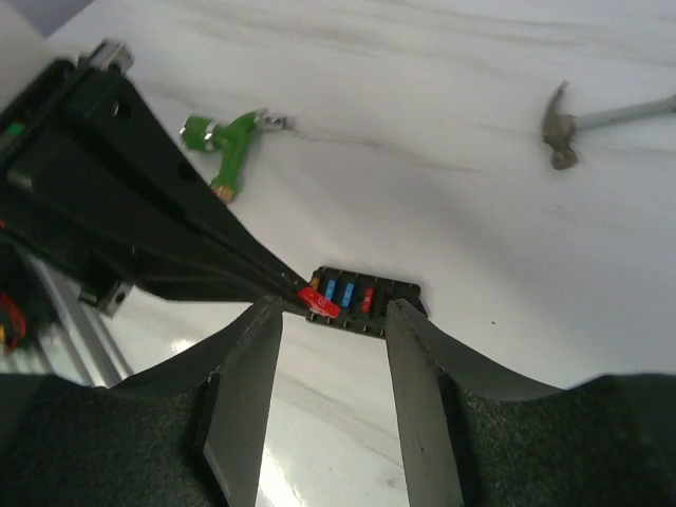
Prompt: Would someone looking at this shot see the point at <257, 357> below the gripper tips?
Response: Yes.

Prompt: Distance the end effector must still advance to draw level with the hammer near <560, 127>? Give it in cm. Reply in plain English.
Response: Along the tool axis, the hammer near <560, 127> sits beyond the tool tip by 24.0 centimeters.

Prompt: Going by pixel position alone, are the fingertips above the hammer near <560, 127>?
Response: No.

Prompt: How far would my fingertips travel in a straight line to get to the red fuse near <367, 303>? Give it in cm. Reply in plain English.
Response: Right now, the red fuse near <367, 303> is 19.0 centimeters from the gripper tips.

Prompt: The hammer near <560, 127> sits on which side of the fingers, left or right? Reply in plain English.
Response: For alignment with the hammer near <560, 127>, the direction of travel is right.

